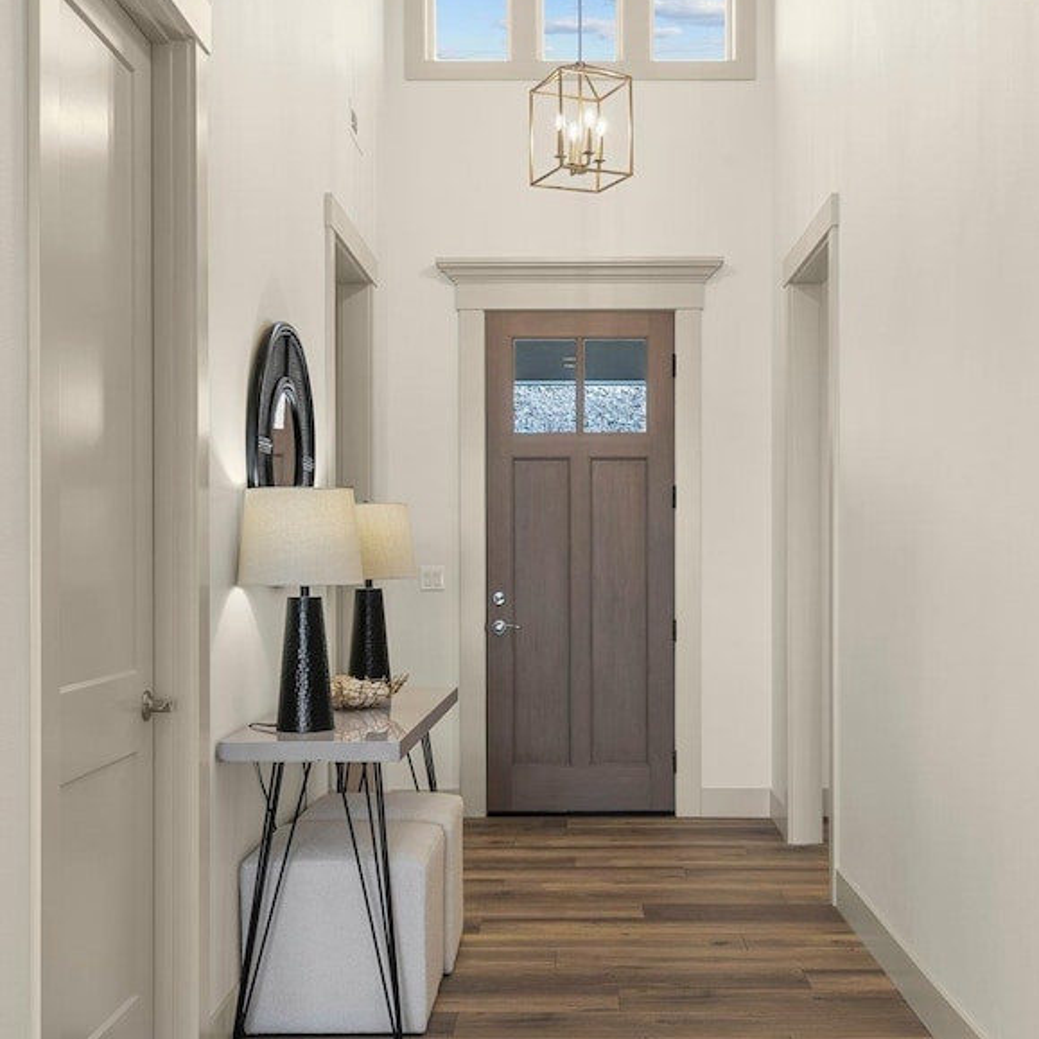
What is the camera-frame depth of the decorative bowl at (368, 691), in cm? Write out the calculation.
Edges: (331, 683), (406, 683)
Actual size parallel to the image plane ≈ 22.1 cm
Size in pixels = 406 - 331 = 75 px
Focal length ≈ 1470 px
Depth = focal length * actual size / size in pixels = 1470 * 22.1 / 75 = 433.2 cm
